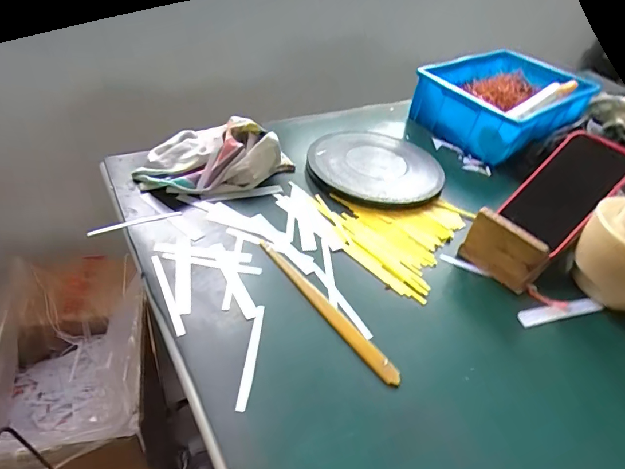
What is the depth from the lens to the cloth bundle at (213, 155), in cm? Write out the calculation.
Edge pixels: (133, 181), (279, 140)
Actual size across the view ≈ 20.4 cm
Size in the image = √((279 - 133)² + (181 - 140)²) = 152 px
Focal length ≈ 430 px
Distance = focal length · actual size / size in the image = 430 · 20.4 / 152 = 57.7 cm
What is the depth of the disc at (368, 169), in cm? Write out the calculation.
Edge pixels: (307, 154), (444, 184)
Actual size across the view ≈ 21.7 cm
Size in the image = √((444 - 307)² + (184 - 154)²) = 140 px
Distance = focal length · actual size / size in the image = 430 · 21.7 / 140 = 66.7 cm
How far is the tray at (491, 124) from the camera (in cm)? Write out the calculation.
Edge pixels: (419, 67), (571, 123)
Actual size across the view ≈ 29.9 cm
Size in the image = √((571 - 419)² + (123 - 67)²) = 162 px
Distance = focal length · actual size / size in the image = 430 · 29.9 / 162 = 79.4 cm
